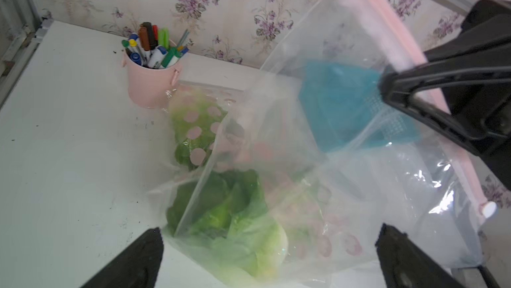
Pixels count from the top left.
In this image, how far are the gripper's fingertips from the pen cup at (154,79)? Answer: Around 38.3 centimetres
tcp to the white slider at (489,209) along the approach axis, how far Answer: Around 5.3 centimetres
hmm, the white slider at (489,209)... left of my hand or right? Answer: Right
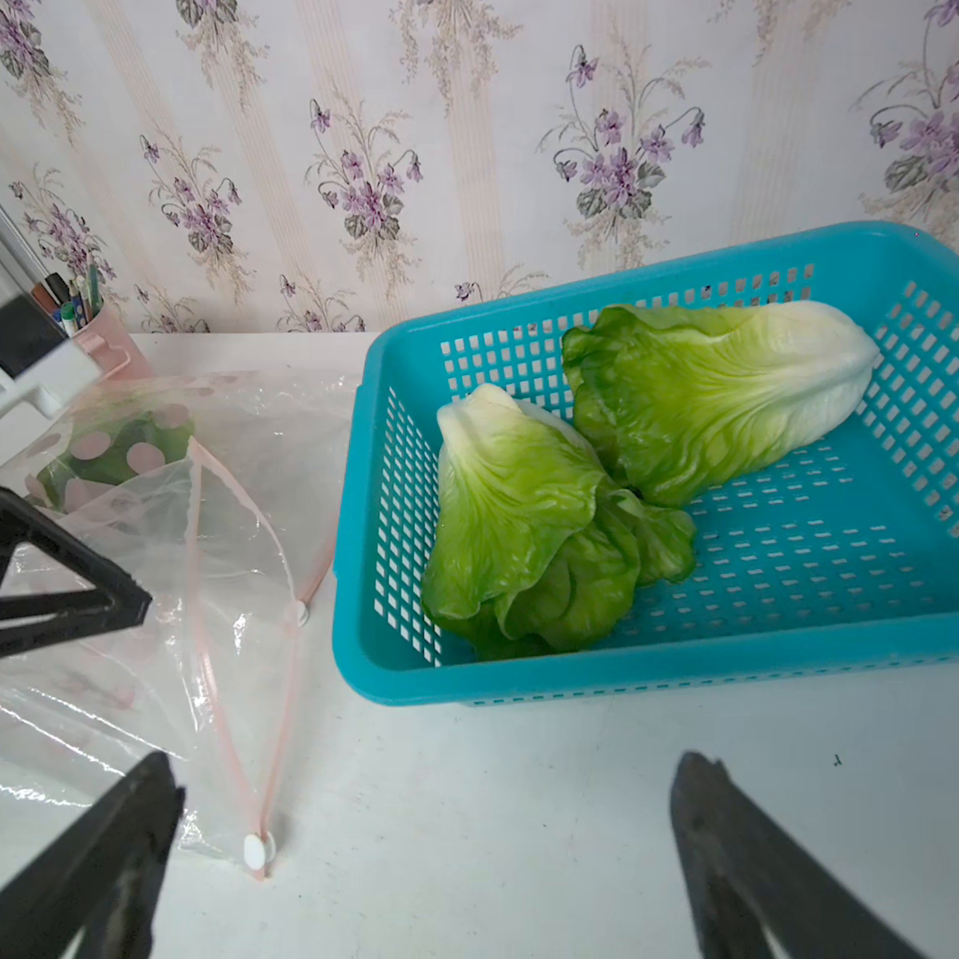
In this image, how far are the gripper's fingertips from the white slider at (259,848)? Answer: Around 25.6 centimetres
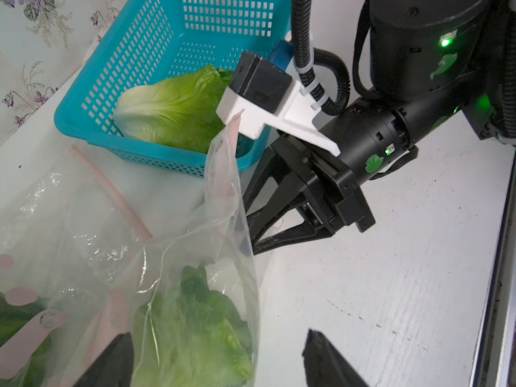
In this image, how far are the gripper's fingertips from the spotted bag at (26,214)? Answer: Around 41.5 centimetres
